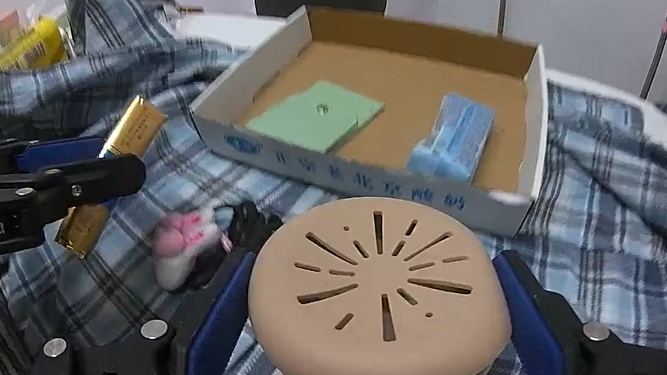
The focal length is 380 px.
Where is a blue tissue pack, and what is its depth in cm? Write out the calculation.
Location: (455, 137)
Opposite edges: (432, 132), (482, 152)
Apparent size = √((482 - 432)² + (152 - 132)²) = 54 px
Actual size ≈ 3.6 cm
Depth = focal length · actual size / apparent size = 380 · 3.6 / 54 = 25.3 cm
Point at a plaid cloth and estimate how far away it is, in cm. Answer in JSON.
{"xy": [648, 235], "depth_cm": 20.8}
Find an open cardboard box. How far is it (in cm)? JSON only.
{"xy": [347, 173], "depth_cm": 22.8}
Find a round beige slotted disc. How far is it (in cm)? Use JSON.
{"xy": [378, 303], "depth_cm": 9.7}
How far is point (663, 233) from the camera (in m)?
0.204
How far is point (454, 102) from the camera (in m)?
0.276
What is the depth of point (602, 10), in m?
1.031
